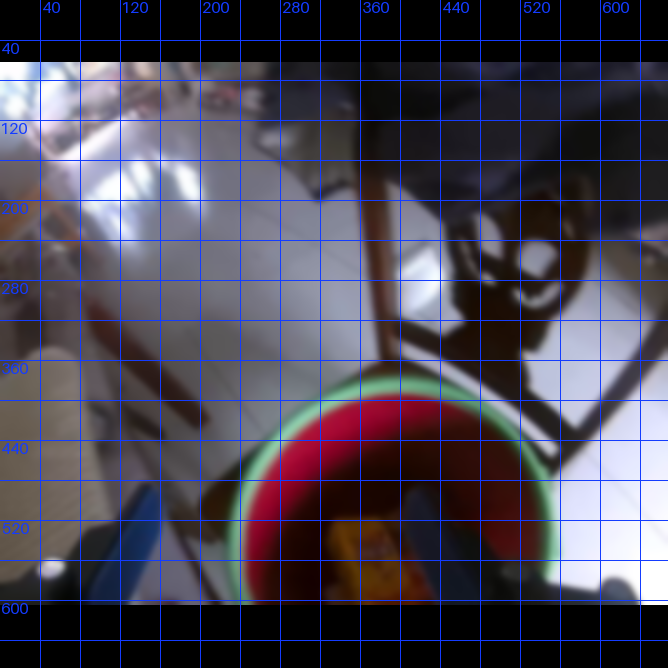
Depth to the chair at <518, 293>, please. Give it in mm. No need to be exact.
399
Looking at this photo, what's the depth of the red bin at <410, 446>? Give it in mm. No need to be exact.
353
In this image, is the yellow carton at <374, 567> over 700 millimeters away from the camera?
no
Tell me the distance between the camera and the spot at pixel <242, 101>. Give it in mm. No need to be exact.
2658
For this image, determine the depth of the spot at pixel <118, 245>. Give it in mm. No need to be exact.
1962
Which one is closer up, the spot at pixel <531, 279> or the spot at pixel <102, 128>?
spot at pixel <531, 279>
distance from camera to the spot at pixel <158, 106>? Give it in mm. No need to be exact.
3952
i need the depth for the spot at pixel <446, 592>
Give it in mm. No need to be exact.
75
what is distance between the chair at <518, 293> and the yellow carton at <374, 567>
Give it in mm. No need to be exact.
319
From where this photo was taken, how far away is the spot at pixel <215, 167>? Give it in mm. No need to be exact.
2247
